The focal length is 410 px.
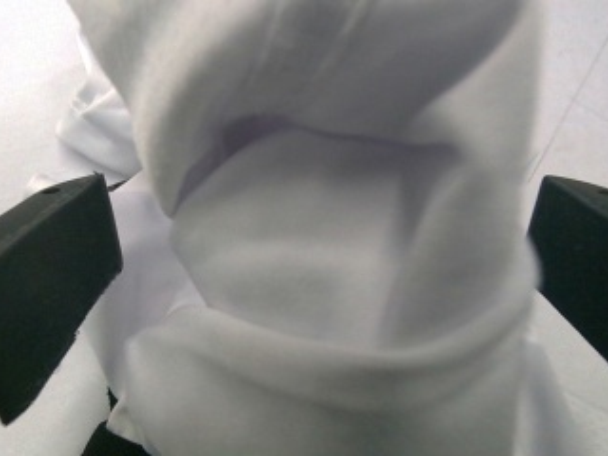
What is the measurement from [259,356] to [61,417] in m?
0.098

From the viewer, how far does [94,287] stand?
7.8 centimetres

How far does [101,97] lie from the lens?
10.1 centimetres

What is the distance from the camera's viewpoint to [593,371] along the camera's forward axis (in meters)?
0.127

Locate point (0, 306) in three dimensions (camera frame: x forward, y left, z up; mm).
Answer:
(56, 43, -11)

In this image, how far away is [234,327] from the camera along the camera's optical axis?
4.2 centimetres

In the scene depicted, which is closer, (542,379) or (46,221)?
(46,221)

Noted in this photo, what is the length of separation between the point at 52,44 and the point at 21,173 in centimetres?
5.4

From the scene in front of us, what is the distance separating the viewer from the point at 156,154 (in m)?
0.047

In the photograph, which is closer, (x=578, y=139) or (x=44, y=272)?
(x=44, y=272)

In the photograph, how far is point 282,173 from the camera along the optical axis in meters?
0.045

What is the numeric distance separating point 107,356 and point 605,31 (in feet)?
0.757

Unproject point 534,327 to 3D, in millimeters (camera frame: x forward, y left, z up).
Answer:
(130, -72, -31)

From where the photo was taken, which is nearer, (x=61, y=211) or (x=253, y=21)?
(x=253, y=21)

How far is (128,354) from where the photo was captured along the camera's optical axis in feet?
0.173

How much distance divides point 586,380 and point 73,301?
141 mm

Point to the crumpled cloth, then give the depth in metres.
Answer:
(335, 247), 0.040 metres

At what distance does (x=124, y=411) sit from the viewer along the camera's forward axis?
8.1 cm
